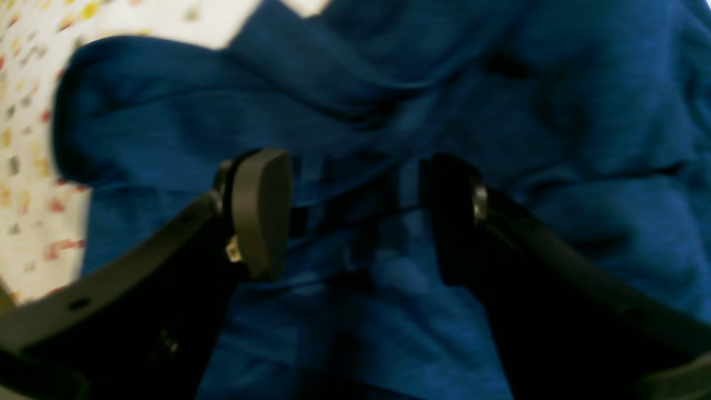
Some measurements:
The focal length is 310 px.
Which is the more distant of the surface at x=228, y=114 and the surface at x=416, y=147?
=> surface at x=228, y=114
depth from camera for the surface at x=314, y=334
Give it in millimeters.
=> 153
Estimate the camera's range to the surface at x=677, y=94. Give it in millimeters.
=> 103
